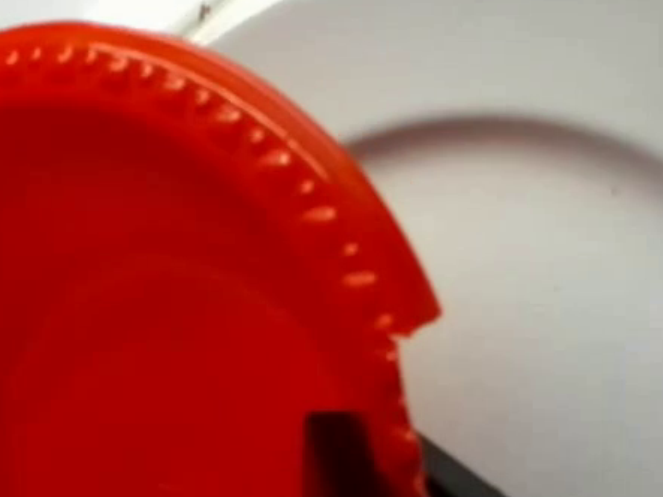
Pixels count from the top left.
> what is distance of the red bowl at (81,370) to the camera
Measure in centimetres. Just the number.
21.0
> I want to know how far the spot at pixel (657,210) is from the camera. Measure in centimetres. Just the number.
22.4
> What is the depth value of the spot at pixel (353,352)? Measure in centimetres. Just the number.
14.5
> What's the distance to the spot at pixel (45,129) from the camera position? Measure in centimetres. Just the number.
17.8
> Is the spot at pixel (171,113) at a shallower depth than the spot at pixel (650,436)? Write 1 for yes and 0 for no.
1
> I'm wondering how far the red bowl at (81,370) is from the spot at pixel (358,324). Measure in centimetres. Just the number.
8.5
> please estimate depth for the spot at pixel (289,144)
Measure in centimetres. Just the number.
15.3
